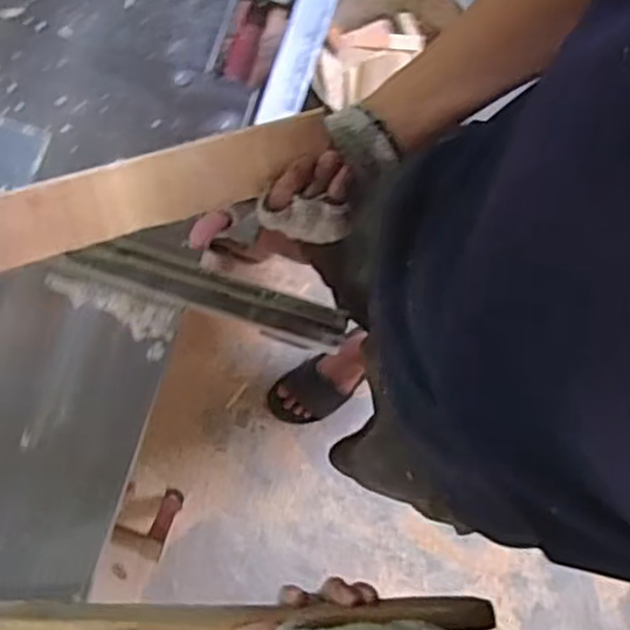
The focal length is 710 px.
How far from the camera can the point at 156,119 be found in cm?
70.6

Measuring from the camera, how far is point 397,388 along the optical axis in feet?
1.878

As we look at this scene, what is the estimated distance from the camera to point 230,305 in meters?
0.670

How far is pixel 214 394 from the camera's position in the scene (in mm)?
1371

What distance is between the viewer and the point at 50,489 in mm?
666

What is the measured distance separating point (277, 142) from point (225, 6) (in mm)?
300

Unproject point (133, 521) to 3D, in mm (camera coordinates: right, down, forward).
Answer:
(-334, 364, 1282)

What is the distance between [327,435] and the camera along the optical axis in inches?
54.63

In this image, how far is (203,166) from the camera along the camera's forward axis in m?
0.507

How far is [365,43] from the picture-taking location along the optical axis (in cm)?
125.3

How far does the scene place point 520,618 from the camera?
1.383 meters

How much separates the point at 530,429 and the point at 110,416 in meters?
0.420

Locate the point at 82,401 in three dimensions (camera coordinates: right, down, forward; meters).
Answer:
(-0.232, 0.083, 0.685)

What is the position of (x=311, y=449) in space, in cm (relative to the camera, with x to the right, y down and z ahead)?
(-2.0, 24.6, 138.8)
